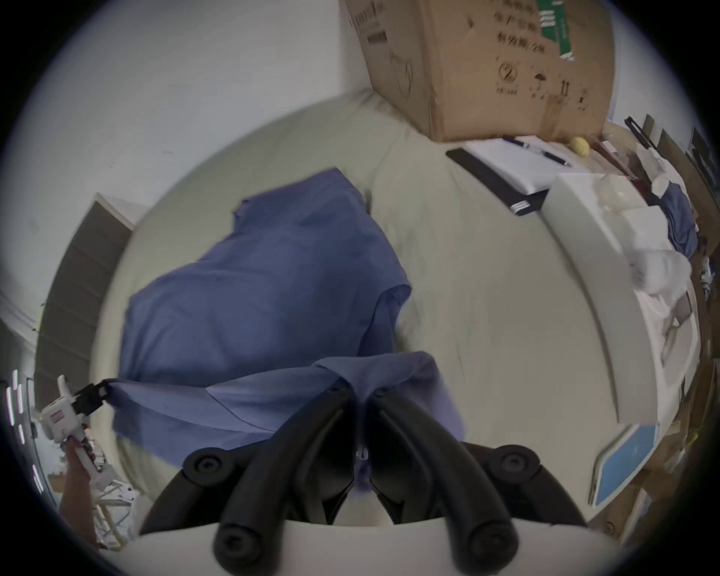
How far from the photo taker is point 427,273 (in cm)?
19.7

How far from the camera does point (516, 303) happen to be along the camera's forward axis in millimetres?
164

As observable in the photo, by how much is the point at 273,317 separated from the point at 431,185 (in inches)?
9.88

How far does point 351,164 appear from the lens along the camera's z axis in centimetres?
31.1

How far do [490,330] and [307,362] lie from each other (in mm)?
165

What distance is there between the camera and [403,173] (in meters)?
0.273

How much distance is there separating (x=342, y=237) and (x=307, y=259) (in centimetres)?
4.6

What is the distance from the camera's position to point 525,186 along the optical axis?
19.5 cm

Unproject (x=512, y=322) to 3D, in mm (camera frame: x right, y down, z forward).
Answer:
(137, 31, 158)

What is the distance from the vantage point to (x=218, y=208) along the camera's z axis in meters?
0.367

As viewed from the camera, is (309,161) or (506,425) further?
(309,161)

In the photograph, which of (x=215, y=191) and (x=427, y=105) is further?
(x=215, y=191)

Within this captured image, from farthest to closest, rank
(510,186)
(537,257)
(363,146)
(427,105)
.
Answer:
(363,146)
(427,105)
(510,186)
(537,257)

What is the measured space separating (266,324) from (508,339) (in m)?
0.234

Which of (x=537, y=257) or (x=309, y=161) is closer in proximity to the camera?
(x=537, y=257)

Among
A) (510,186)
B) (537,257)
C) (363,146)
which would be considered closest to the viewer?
(537,257)

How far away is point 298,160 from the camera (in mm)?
362

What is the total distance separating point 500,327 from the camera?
16.0 centimetres

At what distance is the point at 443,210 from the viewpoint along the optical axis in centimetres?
22.7

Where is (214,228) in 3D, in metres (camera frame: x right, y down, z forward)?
(-0.272, -0.113, 0.332)

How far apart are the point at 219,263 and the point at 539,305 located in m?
0.389

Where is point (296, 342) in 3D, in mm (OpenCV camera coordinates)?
(-60, 52, 193)

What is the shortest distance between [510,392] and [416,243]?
17.0 cm
